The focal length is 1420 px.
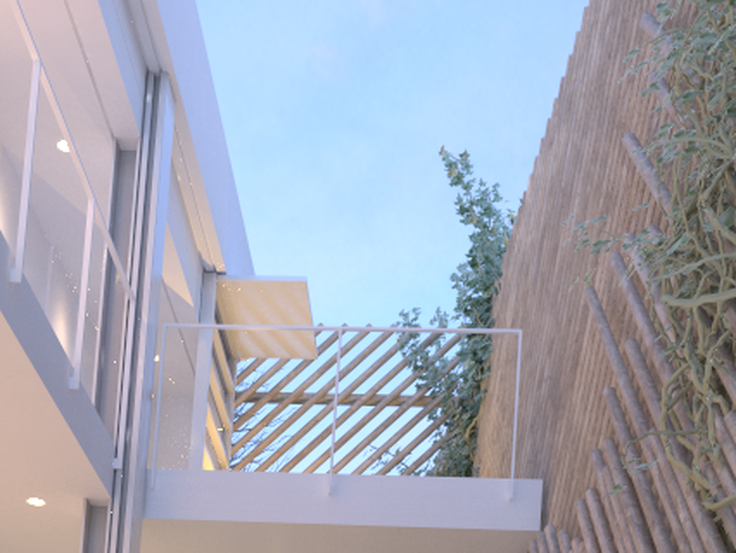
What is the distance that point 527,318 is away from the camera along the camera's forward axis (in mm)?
5499

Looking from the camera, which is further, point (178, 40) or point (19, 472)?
point (178, 40)

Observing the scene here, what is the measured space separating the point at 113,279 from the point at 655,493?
222cm

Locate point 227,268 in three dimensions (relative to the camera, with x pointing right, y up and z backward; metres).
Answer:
(-0.57, 0.03, -6.22)

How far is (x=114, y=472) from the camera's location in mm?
4517

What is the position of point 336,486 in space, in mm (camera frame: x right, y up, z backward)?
(-93, -616, -4634)

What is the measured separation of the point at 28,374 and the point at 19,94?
138 cm

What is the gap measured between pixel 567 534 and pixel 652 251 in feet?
3.91

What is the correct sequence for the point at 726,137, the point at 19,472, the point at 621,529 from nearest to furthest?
1. the point at 726,137
2. the point at 621,529
3. the point at 19,472

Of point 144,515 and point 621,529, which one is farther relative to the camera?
point 144,515

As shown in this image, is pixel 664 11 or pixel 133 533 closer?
pixel 664 11

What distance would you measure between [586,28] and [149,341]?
1.63m

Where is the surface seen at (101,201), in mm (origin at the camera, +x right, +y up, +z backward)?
(-917, 242, -5351)

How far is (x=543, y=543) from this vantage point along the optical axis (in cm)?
427

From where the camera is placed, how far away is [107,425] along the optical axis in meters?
4.66

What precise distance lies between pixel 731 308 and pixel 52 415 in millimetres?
1922

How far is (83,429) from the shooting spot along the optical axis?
13.6 ft

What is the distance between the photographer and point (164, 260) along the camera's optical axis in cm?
567

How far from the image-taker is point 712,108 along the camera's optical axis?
2824 millimetres

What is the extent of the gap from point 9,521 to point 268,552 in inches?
34.1

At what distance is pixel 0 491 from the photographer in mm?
4458

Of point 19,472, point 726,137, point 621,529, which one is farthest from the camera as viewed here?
point 19,472

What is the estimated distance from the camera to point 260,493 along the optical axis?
15.2 feet
